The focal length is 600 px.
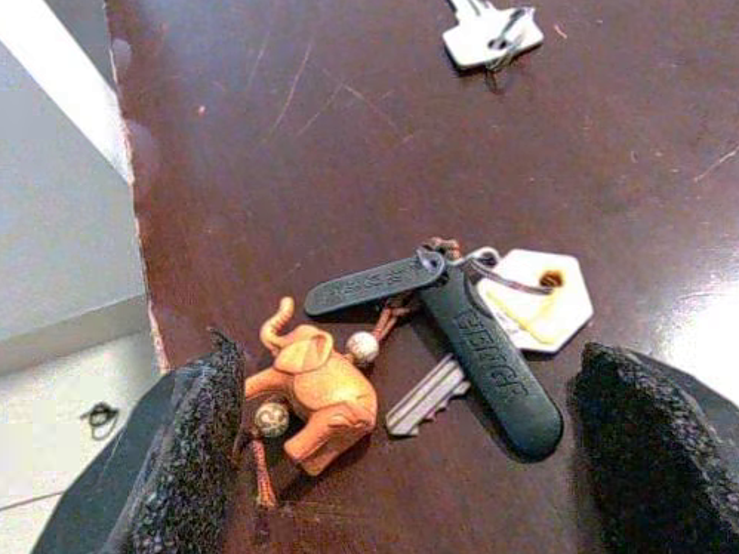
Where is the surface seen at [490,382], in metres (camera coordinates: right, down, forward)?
(0.023, 0.020, 0.112)

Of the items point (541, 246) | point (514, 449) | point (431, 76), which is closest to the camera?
point (514, 449)

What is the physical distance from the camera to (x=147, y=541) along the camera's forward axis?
0.067 meters

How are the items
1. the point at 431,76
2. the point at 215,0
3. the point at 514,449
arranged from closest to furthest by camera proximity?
the point at 514,449 → the point at 431,76 → the point at 215,0

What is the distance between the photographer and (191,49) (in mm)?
207

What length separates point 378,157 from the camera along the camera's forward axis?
15.5cm

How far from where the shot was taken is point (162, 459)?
7.5 cm

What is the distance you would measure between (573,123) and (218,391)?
4.06 inches

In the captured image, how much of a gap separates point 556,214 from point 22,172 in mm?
713

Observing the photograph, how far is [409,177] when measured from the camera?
0.148m

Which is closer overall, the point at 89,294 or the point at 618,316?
the point at 618,316

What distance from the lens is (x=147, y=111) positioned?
19.5 cm

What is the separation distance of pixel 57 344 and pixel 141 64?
2.748 feet

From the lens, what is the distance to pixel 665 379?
88mm

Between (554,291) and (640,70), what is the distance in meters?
0.066

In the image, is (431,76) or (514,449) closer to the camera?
(514,449)

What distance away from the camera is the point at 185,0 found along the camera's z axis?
0.741ft

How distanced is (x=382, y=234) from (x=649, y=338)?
0.200ft

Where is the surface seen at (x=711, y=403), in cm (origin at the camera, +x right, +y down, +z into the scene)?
(4.8, 1.8, 8.2)

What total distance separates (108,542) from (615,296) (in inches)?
3.81

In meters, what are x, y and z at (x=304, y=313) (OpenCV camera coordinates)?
(-0.015, 0.008, 0.134)

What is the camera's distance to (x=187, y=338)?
140mm

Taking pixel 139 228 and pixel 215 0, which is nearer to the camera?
pixel 139 228
